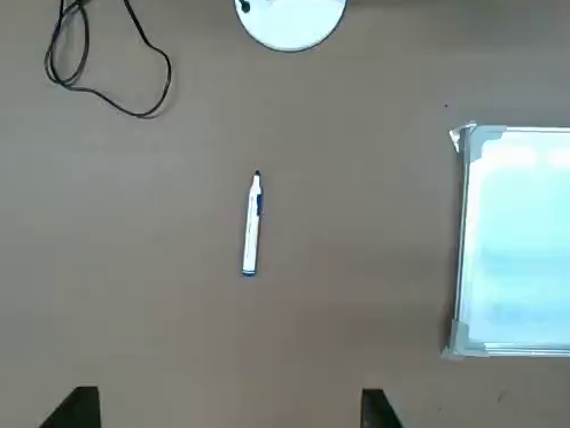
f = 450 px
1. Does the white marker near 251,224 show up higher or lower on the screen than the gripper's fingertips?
The white marker near 251,224 is higher in the photo.
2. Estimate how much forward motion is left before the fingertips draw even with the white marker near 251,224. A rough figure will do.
Around 0.43 m forward.
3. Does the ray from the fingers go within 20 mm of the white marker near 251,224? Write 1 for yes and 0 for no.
0
